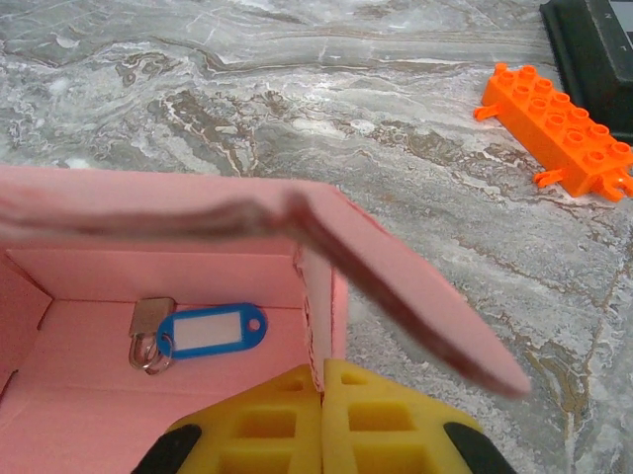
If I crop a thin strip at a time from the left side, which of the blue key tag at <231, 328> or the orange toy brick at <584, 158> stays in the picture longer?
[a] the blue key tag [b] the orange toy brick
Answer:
[b] the orange toy brick
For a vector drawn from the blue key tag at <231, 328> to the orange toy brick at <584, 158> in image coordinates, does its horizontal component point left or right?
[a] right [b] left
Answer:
[a] right
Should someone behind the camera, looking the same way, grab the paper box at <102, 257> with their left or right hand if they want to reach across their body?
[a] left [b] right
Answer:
[b] right
